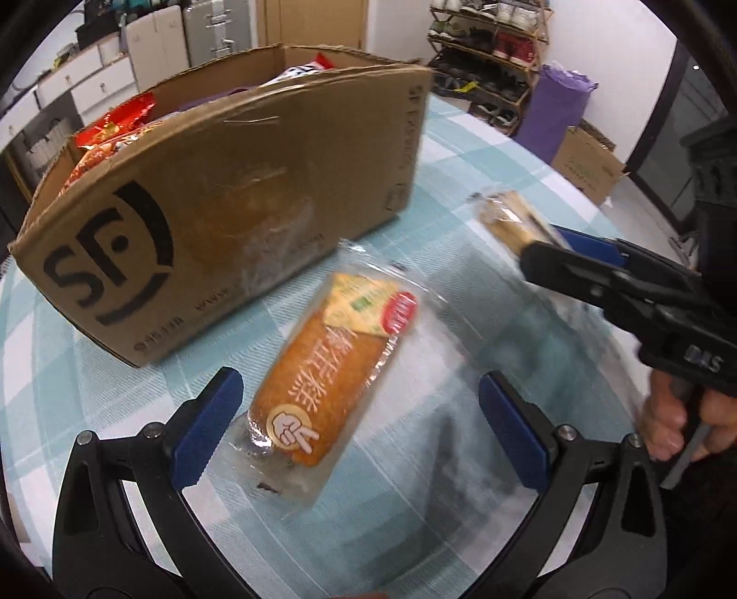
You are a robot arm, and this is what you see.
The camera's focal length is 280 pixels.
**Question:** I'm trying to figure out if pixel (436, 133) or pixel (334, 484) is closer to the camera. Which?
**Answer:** pixel (334, 484)

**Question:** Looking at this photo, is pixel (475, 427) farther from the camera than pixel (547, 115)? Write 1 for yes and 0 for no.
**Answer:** 0

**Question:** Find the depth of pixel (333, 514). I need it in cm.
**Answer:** 11.9

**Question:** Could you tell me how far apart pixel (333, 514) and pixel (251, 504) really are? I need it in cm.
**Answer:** 4.7

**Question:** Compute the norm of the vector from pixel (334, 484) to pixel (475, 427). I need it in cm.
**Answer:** 9.0

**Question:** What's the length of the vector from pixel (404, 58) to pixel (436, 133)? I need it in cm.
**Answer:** 283.4

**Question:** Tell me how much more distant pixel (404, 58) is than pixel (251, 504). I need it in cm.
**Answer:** 206.0

